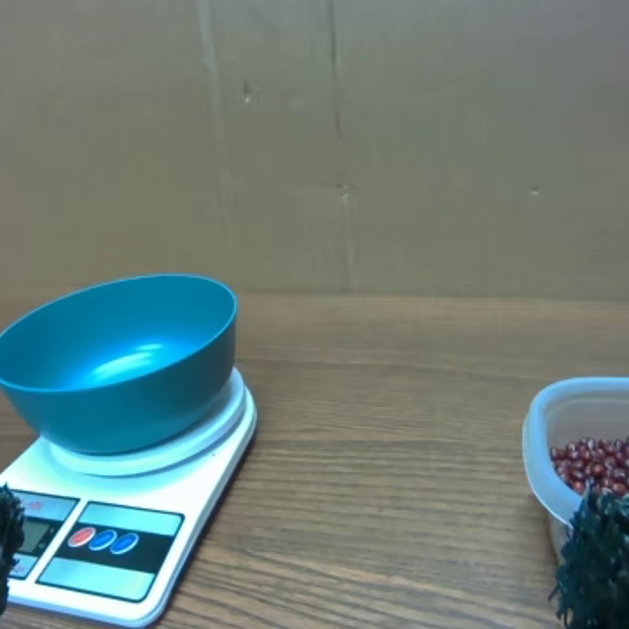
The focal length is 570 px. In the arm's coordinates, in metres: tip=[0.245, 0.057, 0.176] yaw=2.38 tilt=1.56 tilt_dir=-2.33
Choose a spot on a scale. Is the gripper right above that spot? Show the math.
Scale: at (119, 509)
Where the gripper would land: below the picture
Offset right in the picture ≈ -0.126 m
Offset up in the picture ≈ 0.185 m
Picture right, in the arm's axes = (cos(yaw), sin(yaw)) = (cos(2.38), sin(2.38)) = (-0.724, 0.690)
Picture up, in the arm's axes = (-sin(yaw), cos(yaw)) = (-0.690, -0.724)
Move = offset right × picture right + offset up × picture up = -0.126 × (-0.724, 0.690) + 0.185 × (-0.690, -0.724) = (-0.036, -0.221) m
Goal = tip + move = (0.245, 0.057) + (-0.036, -0.221) = (0.209, -0.164) m
Length of the move = √((-0.036)² + (-0.221)²) = 0.224 m
Lined up (within 0.02 m)? 0.224 ≥ 0.02, so no
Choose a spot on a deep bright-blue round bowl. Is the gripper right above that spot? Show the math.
Deep bright-blue round bowl: at (112, 364)
Where the gripper would land: below the picture
Offset right in the picture ≈ -0.167 m
Offset up in the picture ≈ 0.320 m
Picture right, in the arm's axes = (cos(yaw), sin(yaw)) = (cos(2.38), sin(2.38)) = (-0.724, 0.690)
Picture up, in the arm's axes = (-sin(yaw), cos(yaw)) = (-0.690, -0.724)
Move = offset right × picture right + offset up × picture up = -0.167 × (-0.724, 0.690) + 0.320 × (-0.690, -0.724) = (-0.100, -0.347) m
Goal = tip + move = (0.245, 0.057) + (-0.100, -0.347) = (0.145, -0.290) m
Length of the move = √((-0.100)² + (-0.347)²) = 0.361 m
Lined up (within 0.02 m)? 0.361 ≥ 0.02, so no
